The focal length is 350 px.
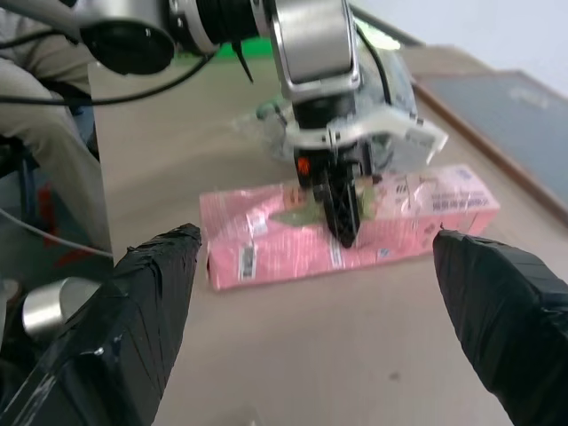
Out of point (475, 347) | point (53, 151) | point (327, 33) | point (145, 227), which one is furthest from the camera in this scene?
point (53, 151)

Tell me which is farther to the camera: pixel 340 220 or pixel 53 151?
pixel 53 151

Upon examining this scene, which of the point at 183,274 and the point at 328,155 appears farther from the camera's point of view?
the point at 328,155

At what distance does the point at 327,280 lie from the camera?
0.305 metres

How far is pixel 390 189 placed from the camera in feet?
1.021

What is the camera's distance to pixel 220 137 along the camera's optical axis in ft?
1.445

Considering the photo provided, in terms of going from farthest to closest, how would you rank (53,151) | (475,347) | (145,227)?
(53,151), (145,227), (475,347)

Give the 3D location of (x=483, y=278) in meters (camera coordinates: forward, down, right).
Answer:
(0.078, 0.015, 0.046)

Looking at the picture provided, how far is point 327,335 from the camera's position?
26.8 cm

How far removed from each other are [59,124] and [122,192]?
2.126ft

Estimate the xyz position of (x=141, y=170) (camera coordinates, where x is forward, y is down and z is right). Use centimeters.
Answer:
(38.7, -4.6, -15.3)

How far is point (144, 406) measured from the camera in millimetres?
66

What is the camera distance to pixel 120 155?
40.1 cm

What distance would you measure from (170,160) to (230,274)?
0.184 metres

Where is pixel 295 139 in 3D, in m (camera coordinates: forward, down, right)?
(0.273, -0.057, 0.012)

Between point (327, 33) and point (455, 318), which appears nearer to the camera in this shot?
point (455, 318)

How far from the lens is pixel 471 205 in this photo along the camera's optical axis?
30.6cm

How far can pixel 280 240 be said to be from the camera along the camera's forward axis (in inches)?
11.14

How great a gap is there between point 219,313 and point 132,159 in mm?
224

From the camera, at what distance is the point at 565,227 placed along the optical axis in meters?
0.378

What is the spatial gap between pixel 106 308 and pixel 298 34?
230 millimetres

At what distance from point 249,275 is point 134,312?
230 millimetres
